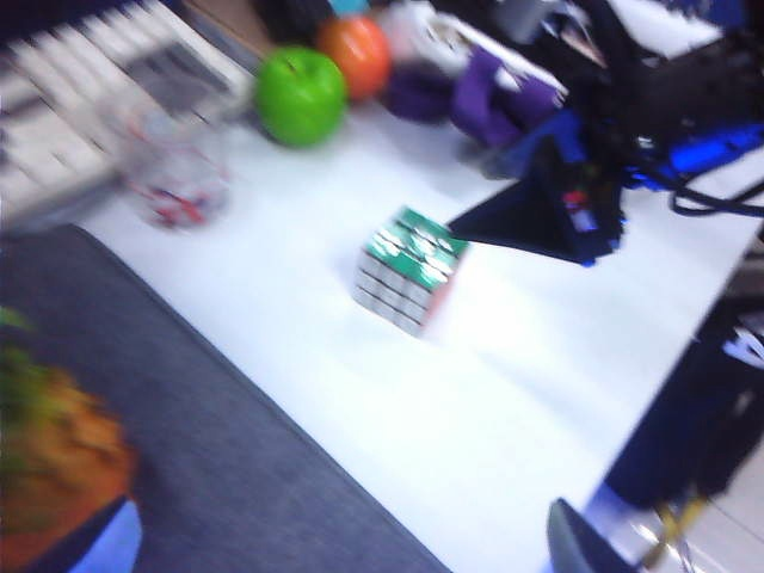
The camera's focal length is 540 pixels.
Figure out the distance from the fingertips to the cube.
roughly 27.5 centimetres
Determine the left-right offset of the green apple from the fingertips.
Best guess: 7.0 centimetres to the left.
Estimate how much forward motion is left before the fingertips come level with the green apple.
About 40.5 centimetres.
